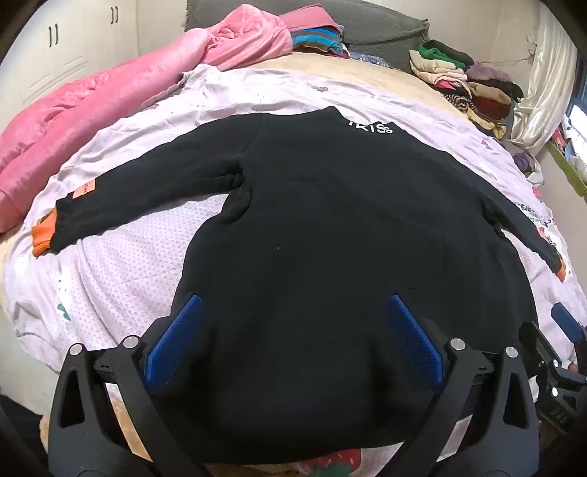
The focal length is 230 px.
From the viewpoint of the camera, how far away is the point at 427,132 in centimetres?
43.5

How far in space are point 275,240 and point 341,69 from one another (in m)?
1.11

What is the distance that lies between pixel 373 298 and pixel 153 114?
0.52m

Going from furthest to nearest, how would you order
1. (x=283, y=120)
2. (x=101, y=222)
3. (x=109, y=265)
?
(x=283, y=120), (x=101, y=222), (x=109, y=265)

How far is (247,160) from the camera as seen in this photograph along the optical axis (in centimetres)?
24.8

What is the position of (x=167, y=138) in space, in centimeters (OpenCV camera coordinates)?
(-20.0, -15.3, 29.8)

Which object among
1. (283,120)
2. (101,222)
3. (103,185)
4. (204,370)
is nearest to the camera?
(204,370)

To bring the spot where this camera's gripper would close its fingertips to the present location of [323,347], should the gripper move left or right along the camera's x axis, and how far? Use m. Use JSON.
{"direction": "right", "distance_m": 0.020}

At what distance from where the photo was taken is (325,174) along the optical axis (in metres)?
0.26

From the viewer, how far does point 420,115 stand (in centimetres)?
52.2

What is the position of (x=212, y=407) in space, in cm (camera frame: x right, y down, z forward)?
(-5.1, 10.9, 10.4)

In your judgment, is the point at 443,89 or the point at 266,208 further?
the point at 443,89

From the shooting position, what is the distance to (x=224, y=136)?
280 millimetres

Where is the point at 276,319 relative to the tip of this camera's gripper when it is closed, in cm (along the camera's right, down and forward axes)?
(-1.1, 2.4, 1.7)

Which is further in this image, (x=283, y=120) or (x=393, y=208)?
(x=283, y=120)

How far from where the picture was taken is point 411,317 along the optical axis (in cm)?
8.8

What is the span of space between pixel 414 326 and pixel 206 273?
0.446ft

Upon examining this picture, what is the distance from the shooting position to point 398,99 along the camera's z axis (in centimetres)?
56.0

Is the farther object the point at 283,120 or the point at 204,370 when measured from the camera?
the point at 283,120

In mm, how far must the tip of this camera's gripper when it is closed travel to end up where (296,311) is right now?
30

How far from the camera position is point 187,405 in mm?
101

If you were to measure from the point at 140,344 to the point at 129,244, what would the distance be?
0.507ft

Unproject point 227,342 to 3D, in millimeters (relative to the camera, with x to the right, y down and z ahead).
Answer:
(-43, 71, 132)

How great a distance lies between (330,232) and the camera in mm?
204

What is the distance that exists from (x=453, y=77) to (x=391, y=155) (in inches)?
63.08

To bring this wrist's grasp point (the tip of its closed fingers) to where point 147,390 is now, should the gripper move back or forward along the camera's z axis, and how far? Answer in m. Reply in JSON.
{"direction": "back", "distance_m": 0.086}

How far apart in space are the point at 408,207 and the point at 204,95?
20.40 inches
